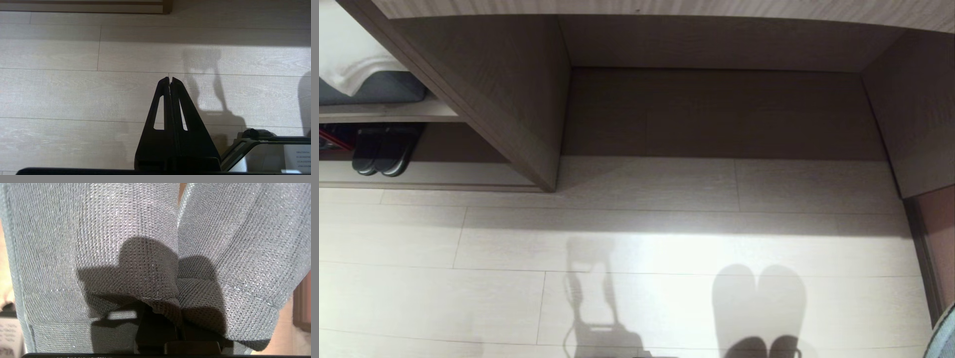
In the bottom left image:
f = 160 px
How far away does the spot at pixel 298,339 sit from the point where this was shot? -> About 58.3 cm
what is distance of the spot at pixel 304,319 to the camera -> About 56.6 cm
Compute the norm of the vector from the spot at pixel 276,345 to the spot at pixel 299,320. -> About 12.5 cm
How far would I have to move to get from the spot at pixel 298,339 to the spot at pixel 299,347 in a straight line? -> About 2.8 cm
